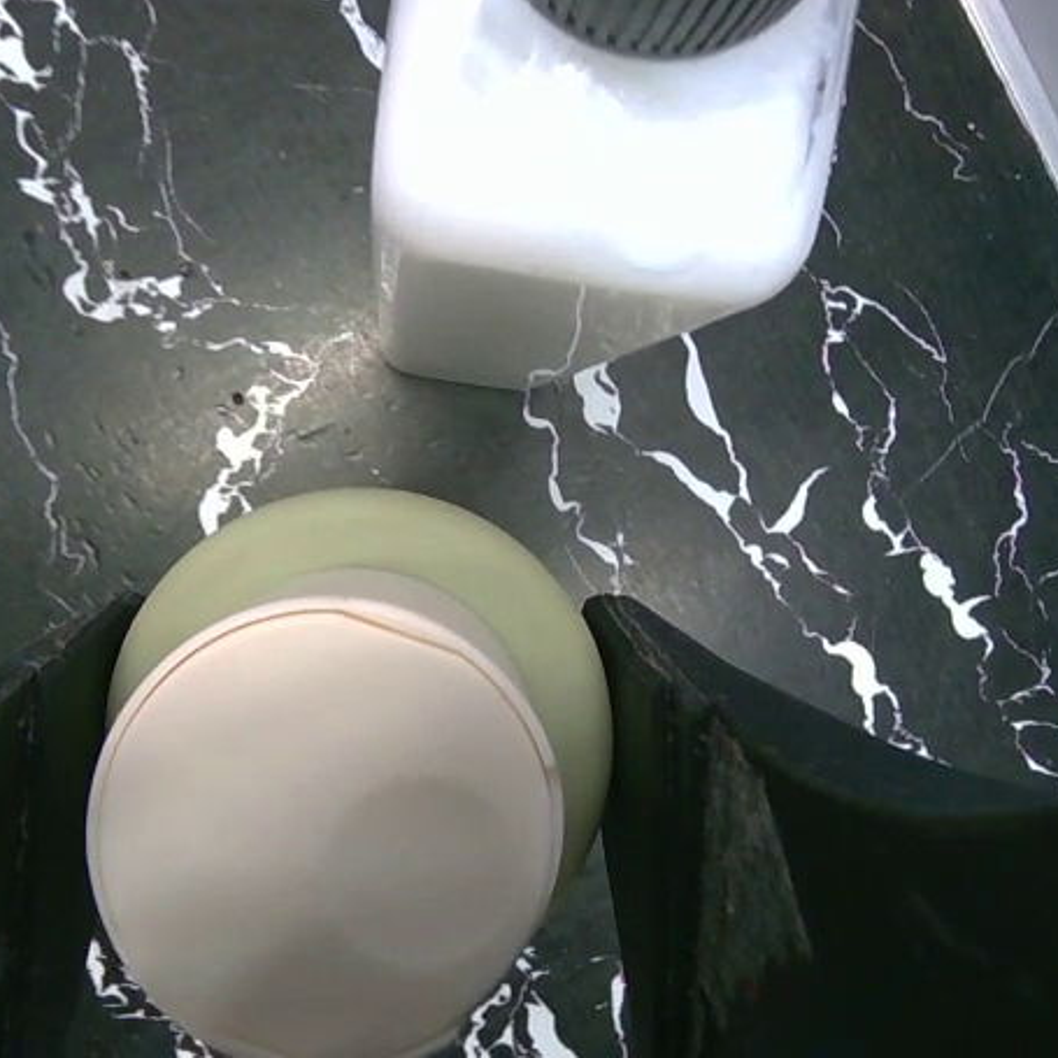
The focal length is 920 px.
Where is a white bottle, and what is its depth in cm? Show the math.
Location: (605, 152)
Edges: (373, 166), (831, 166)
Apparent size = 831 - 373 = 458 px
Physical size ~ 4.5 cm
Depth = focal length * physical size / apparent size = 920 * 4.5 / 458 = 9.0 cm
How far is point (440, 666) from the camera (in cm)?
9.4
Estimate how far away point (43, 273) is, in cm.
24.2
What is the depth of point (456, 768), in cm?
9.5
